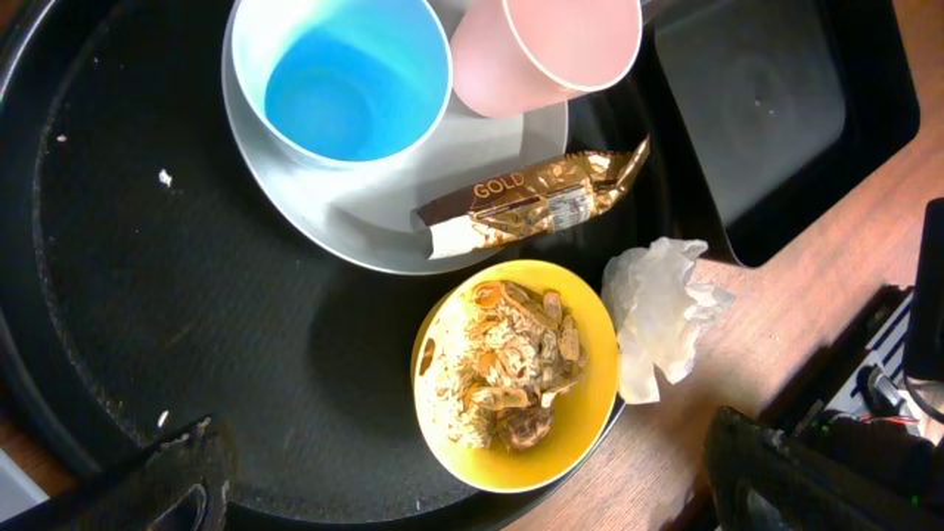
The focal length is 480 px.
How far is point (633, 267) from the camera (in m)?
0.278
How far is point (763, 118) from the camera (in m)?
0.394
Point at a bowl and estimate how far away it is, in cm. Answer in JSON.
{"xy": [496, 471], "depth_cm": 25.7}
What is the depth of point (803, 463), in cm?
7.0
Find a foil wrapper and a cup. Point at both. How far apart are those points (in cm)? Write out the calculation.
Foil wrapper: at (539, 199), depth ≈ 26.8 cm
Cup: at (522, 64), depth ≈ 20.4 cm
Gap across the image ≈ 5.2 cm
Depth gap = 26.8 − 20.4 = 6.4 cm
Total distance = √(gap across the image² + depth gap²) = √(5.2² + 6.4²) = 8.2 cm
